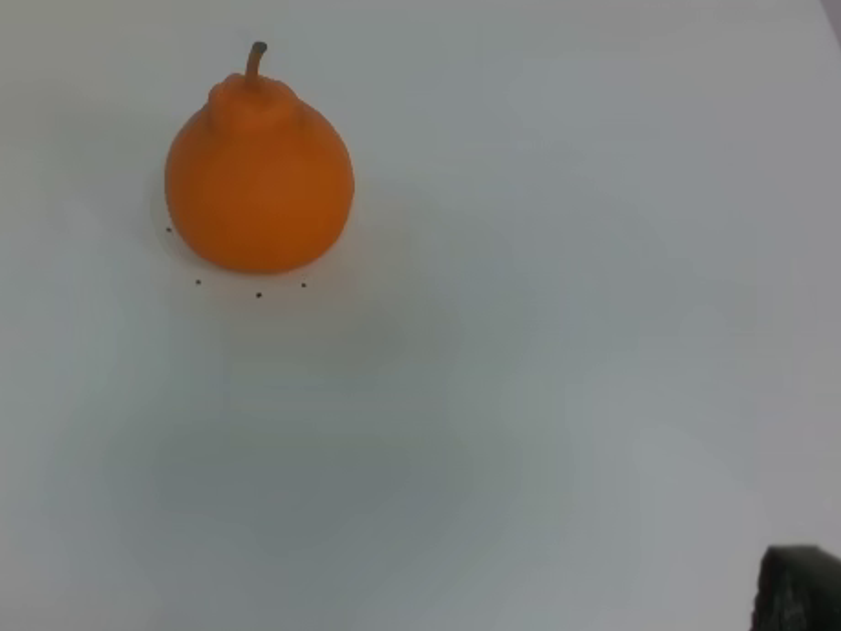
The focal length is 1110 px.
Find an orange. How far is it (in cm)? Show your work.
Position in the image: (258, 181)
Endpoints: (197, 111), (319, 255)
Apparent size = sqrt((319 - 197)^2 + (255 - 111)^2) = 189 px
Real size ≈ 8.2 cm
Distance from the camera = focal length * real size / apparent size = 1110 * 8.2 / 189 = 48.2 cm
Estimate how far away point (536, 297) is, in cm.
50.1
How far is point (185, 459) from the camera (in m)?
0.438
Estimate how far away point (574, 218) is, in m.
0.536
